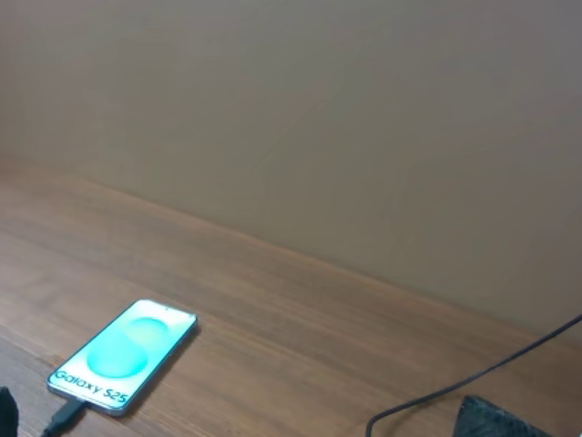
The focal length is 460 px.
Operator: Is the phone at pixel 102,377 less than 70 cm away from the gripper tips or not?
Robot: yes
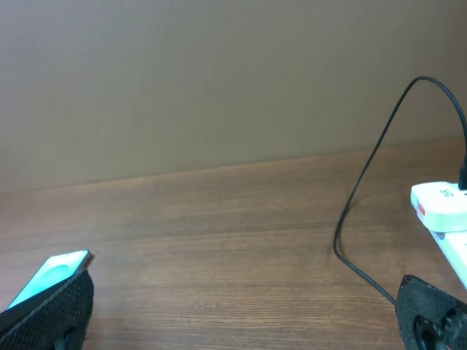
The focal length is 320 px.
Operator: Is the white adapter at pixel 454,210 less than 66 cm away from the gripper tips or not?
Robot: yes
